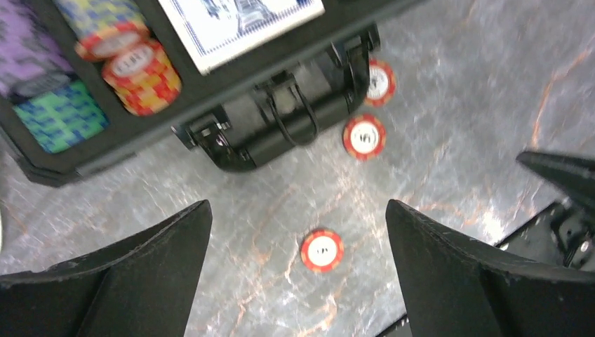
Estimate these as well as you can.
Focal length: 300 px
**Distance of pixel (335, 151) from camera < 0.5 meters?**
Yes.

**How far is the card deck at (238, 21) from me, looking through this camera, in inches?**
Estimated at 7 inches.

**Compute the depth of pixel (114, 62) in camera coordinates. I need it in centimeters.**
It's roughly 18 centimeters from the lens.

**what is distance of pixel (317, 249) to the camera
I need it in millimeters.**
Pixel (317, 249) sits about 274 millimeters away.

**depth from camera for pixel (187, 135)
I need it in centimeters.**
Roughly 20 centimeters.

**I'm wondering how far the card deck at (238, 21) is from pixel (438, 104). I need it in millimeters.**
Close to 195 millimeters.

